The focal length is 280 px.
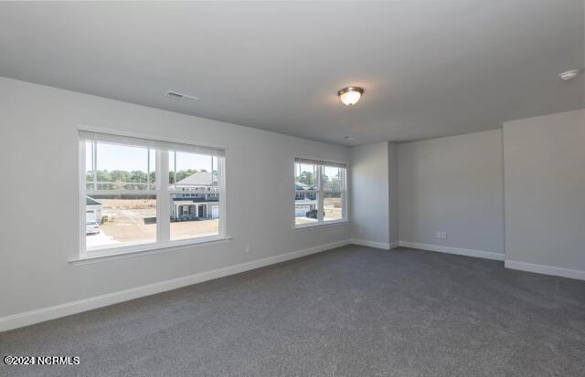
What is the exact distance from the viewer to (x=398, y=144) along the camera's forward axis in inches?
257

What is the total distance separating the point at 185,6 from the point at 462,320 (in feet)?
11.7

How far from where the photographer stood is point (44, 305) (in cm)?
289

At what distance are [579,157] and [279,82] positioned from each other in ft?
14.7

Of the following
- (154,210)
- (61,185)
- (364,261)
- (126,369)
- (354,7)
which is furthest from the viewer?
(364,261)

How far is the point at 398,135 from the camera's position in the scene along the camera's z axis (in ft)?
18.2

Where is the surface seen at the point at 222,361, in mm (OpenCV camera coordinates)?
(-540, 1342, 2184)

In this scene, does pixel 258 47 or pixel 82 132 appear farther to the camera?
pixel 82 132

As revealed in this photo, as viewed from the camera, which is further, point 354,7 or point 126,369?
point 126,369

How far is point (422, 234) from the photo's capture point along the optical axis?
6188mm

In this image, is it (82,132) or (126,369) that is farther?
(82,132)

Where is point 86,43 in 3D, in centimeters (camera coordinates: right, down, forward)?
(-157, -111, 215)

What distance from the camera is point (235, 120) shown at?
14.3ft

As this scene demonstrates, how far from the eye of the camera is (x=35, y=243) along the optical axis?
2.86 m

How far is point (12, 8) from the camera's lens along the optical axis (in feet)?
5.75

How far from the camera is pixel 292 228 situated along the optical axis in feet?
17.9

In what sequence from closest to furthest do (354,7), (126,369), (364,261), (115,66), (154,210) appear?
(354,7) < (126,369) < (115,66) < (154,210) < (364,261)

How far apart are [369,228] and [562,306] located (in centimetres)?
363

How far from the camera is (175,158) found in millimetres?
3977

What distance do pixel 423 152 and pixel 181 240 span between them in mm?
5167

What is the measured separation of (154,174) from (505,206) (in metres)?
5.47

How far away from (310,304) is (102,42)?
3.15 m

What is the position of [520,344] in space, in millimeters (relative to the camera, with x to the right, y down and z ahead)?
(1921, 1317, 2381)
